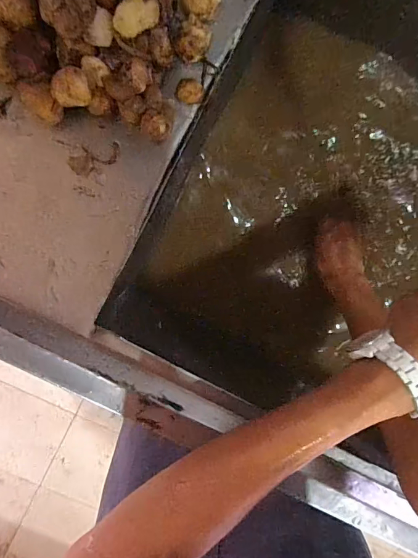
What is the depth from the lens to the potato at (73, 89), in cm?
24.4
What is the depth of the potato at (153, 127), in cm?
27.3
